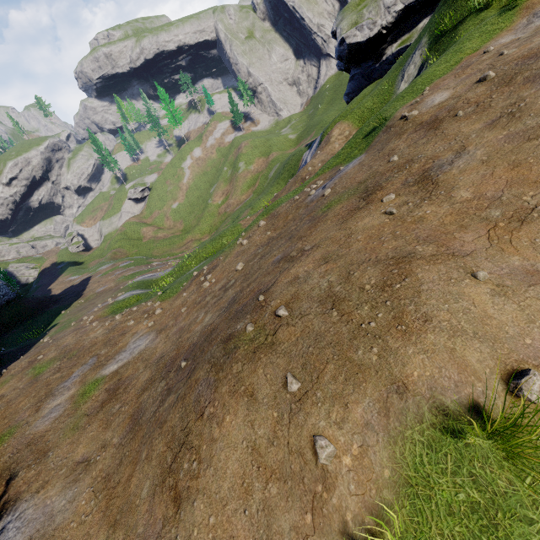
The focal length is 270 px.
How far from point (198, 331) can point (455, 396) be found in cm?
604

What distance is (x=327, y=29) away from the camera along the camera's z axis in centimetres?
6469

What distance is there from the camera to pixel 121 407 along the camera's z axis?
7086mm

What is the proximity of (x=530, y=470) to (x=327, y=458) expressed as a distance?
171 centimetres

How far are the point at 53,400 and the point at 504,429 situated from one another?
11943 mm

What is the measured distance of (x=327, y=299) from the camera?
4.26 m

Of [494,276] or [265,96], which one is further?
[265,96]

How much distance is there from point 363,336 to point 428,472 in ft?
4.73

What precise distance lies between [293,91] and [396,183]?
8435 cm

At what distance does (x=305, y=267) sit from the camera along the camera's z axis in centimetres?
555

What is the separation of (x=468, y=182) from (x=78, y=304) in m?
32.2

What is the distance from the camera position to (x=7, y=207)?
74.7 metres

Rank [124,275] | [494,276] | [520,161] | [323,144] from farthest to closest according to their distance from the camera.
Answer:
[124,275] > [323,144] > [520,161] > [494,276]

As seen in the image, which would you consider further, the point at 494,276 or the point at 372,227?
the point at 372,227

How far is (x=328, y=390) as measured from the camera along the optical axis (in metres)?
3.28

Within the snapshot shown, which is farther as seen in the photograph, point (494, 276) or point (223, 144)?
point (223, 144)

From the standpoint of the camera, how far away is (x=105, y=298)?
22.6 meters

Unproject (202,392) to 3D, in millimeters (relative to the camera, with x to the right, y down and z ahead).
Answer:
(-1111, 2034, 4473)

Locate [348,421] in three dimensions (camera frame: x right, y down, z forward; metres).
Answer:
(0.88, 1.68, 3.00)

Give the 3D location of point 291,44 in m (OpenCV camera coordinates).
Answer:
(5.94, -62.28, 74.50)

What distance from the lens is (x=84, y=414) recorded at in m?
7.71

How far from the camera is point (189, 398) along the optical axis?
15.4ft

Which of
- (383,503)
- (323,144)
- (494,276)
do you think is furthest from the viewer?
(323,144)
